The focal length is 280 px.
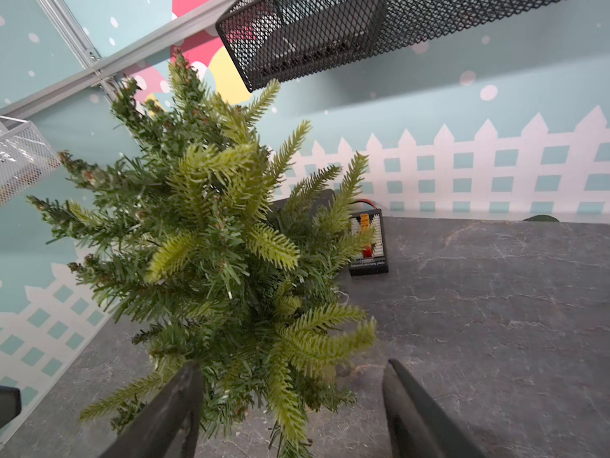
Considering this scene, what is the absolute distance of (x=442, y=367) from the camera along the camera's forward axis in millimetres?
371

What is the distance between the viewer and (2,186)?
438mm

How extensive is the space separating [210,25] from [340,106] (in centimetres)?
26.2

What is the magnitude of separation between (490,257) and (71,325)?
0.907 metres

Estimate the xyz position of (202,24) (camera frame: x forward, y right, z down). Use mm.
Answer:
(477, -183, -336)

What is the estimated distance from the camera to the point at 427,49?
1.386ft

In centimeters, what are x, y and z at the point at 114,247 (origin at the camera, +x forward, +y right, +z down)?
(19.0, -13.5, 1.2)

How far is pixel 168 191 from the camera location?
162mm

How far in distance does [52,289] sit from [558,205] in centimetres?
104.6

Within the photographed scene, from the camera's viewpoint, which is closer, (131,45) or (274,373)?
(274,373)

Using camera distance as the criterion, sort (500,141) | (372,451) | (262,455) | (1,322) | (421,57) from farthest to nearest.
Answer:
(1,322)
(500,141)
(421,57)
(262,455)
(372,451)

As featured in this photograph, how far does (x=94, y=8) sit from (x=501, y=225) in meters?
0.909

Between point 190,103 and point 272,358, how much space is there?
0.180 metres

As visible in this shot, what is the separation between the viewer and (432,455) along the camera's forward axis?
6.2 centimetres

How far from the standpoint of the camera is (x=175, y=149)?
14.3cm

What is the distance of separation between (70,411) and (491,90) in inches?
35.04

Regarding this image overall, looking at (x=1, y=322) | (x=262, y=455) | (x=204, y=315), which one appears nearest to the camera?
(x=204, y=315)

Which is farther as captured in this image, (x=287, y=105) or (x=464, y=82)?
(x=287, y=105)

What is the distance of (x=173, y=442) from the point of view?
6.7 centimetres

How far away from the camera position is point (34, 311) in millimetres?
590

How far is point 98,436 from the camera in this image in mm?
448

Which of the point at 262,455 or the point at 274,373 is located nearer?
the point at 274,373

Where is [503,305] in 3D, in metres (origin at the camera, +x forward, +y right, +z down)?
(0.403, 0.279, 0.100)
